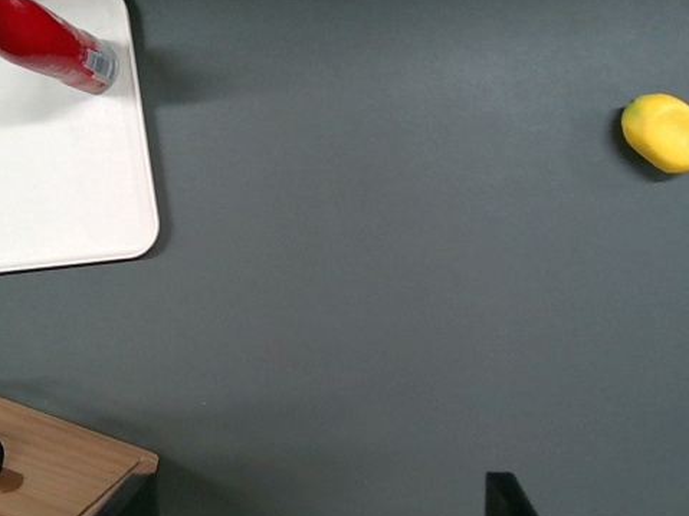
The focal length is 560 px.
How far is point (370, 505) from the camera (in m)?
0.587
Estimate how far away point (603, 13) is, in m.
0.513
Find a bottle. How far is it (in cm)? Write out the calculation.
Position in the image: (29, 35)
Endpoints: (1, 56), (33, 2)
Span in the image = √((33 - 1)² + (56 - 2)²) = 63 px
Real span ≈ 4.8 cm
Distance from the camera = focal length · real span / span in the image = 560 · 4.8 / 63 = 42.7 cm
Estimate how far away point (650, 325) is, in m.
0.549
